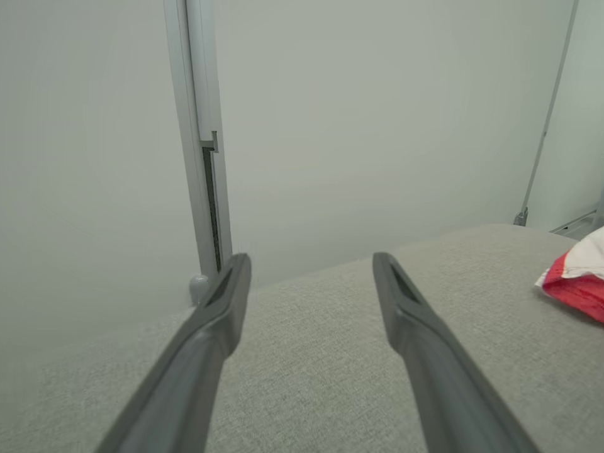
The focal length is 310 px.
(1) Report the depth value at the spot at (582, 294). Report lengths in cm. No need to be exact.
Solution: 25
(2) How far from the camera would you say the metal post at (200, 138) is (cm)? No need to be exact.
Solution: 53
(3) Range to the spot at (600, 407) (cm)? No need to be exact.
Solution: 17
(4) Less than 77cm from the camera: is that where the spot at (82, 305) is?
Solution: Yes.
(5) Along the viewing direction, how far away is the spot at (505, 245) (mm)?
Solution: 437
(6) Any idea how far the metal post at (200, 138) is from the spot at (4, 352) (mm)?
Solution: 463
